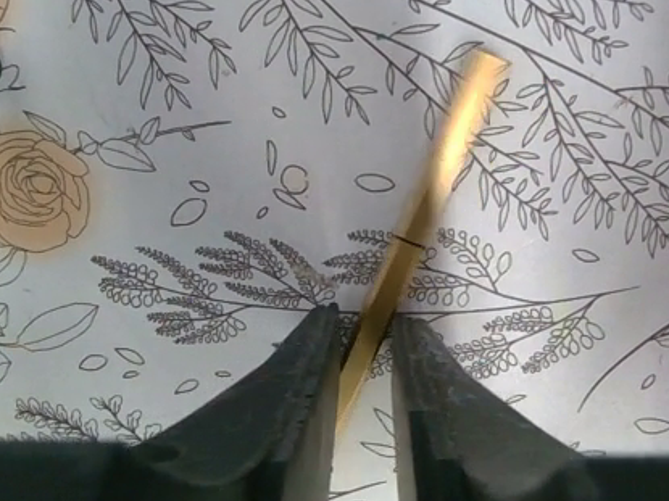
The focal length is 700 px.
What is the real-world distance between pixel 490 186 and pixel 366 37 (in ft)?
0.128

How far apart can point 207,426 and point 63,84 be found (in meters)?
0.087

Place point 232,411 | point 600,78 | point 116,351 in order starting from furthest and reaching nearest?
point 116,351 > point 600,78 > point 232,411

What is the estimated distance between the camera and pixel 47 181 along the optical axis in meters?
0.148

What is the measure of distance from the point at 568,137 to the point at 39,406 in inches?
5.18

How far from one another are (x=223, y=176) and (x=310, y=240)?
22 mm

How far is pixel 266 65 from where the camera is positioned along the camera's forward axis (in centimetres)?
13.8

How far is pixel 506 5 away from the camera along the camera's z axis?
0.132m

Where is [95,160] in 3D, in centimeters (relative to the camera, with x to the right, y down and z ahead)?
(-4.9, -1.9, 14.6)

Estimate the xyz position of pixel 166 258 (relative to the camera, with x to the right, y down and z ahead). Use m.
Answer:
(-0.036, 0.002, 0.151)

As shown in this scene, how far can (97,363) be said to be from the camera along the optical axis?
159 millimetres

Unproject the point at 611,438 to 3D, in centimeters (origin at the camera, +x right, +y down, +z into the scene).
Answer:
(6.4, 4.3, 15.6)

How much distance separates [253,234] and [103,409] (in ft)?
0.182

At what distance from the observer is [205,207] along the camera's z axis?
147 mm

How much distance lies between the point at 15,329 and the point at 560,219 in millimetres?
121

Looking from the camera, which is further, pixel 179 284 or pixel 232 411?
pixel 179 284

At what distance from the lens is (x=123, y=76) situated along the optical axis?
0.141m

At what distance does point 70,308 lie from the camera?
156 mm

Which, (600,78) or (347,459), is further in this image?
(347,459)

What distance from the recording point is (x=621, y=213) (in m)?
0.141

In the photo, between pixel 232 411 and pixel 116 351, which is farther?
pixel 116 351

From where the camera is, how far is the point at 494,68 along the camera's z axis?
0.135 metres

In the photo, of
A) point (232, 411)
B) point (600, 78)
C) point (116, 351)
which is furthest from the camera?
point (116, 351)
